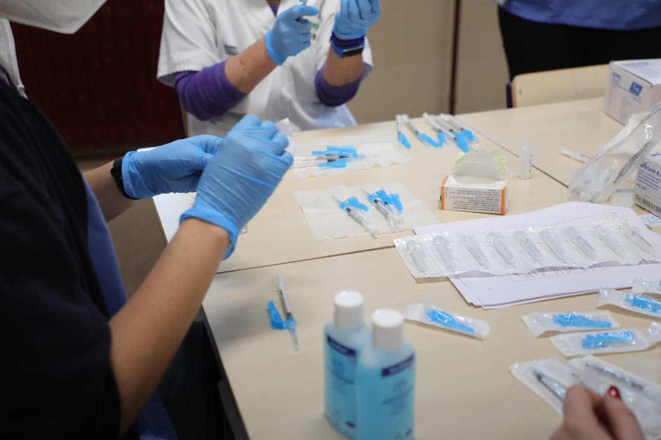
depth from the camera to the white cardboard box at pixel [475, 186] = 1.56 meters
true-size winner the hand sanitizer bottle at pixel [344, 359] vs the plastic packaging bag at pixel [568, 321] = the hand sanitizer bottle
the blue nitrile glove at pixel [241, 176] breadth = 0.09 meters
